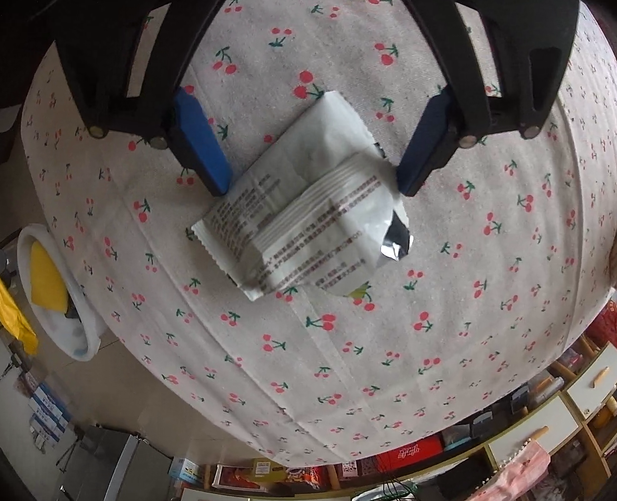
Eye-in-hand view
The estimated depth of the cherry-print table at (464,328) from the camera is 14.4 centimetres.
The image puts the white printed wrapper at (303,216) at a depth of 9.7 centimetres.
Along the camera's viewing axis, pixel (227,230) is 11.0 centimetres out.
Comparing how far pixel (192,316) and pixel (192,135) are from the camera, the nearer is pixel (192,135).
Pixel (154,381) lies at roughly 65.4 centimetres from the camera.
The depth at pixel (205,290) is 13.6 centimetres.
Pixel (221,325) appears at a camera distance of 14.5 centimetres.
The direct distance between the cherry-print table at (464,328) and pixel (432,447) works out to 98.4 centimetres.
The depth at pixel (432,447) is 66.2 centimetres.
